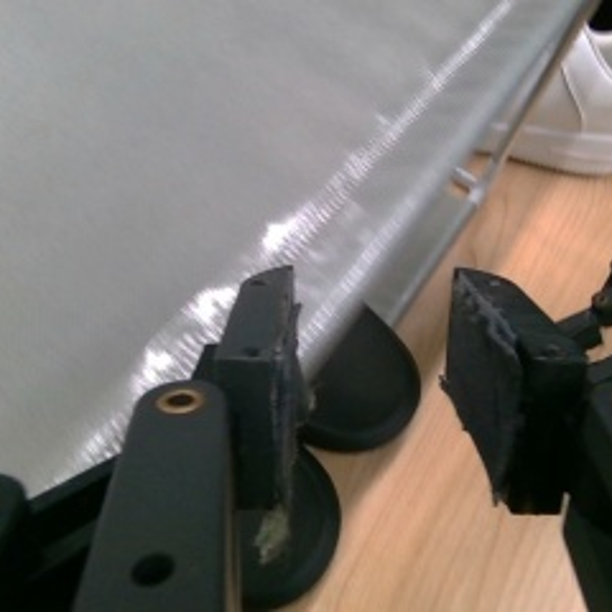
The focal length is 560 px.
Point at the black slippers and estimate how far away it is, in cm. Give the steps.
Location: (358, 383)
Endpoints: (328, 449), (401, 341)
Size in the image = √((401 − 328)² + (449 − 341)²) = 130 px
Real size ≈ 7.5 cm
Depth = focal length × real size / size in the image = 560 × 7.5 / 130 = 32.3 cm
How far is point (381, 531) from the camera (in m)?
0.30
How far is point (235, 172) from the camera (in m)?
0.17
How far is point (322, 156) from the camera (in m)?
0.18
